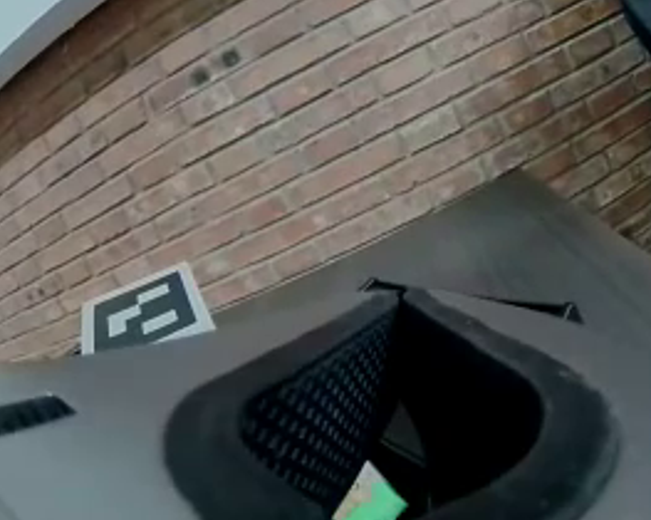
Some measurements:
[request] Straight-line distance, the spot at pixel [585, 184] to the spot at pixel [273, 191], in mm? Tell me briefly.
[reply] Roughly 635 millimetres in a straight line.
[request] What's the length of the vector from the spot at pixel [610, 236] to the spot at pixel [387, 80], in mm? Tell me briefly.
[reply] approx 453 millimetres
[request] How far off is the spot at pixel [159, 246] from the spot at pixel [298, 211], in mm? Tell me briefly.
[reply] My estimate is 330 millimetres.
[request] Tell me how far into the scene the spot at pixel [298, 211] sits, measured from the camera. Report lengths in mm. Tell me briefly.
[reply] 751 millimetres, roughly.
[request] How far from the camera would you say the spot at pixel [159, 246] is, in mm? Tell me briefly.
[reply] I'd say 842 millimetres.
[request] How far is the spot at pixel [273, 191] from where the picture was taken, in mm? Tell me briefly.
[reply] It's about 741 millimetres away.
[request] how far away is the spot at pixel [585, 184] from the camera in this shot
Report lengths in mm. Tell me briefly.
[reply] 644 millimetres.
